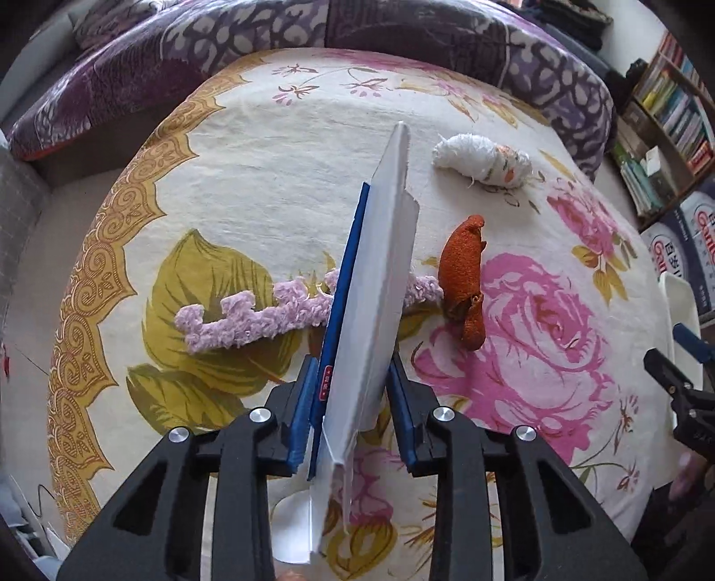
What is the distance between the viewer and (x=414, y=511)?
11.3cm

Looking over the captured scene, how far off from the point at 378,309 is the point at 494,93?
1.159ft

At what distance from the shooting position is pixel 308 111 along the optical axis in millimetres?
191

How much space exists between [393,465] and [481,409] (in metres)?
0.058

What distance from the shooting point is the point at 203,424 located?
12.1 centimetres

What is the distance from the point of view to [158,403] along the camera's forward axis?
0.122 meters

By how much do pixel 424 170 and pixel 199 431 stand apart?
0.222 m

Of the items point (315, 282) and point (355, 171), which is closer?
point (315, 282)

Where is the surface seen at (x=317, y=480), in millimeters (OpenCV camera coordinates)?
(-15, 79, 99)

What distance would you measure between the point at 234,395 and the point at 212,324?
0.127 feet

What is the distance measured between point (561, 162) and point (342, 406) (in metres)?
0.316

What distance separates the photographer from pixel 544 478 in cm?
5.0

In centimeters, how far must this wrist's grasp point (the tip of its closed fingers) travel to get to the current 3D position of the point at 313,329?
2.9

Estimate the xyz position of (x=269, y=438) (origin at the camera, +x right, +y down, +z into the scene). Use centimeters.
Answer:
(-2.5, 4.3, 7.2)

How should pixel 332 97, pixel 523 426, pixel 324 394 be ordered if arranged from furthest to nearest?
pixel 332 97 → pixel 324 394 → pixel 523 426

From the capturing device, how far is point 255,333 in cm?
12.8

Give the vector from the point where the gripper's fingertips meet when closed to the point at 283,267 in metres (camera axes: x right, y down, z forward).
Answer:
(-0.039, -0.051, 0.022)

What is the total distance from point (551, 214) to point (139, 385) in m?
0.329

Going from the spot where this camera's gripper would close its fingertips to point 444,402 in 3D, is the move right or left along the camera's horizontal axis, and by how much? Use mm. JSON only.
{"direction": "right", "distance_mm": 50}

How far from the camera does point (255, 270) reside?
0.151 metres

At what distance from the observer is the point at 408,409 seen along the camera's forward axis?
84mm

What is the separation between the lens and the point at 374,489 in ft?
0.385

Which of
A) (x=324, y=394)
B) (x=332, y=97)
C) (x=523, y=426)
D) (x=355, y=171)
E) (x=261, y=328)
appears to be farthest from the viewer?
(x=332, y=97)

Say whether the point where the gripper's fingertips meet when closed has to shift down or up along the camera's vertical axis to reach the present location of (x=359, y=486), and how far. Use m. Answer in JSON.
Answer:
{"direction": "down", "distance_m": 0.063}

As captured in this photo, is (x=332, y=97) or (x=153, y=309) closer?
(x=153, y=309)

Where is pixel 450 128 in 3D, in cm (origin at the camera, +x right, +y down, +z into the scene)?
(8.3, -14.3, 19.2)

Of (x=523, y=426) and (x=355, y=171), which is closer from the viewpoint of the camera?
(x=523, y=426)
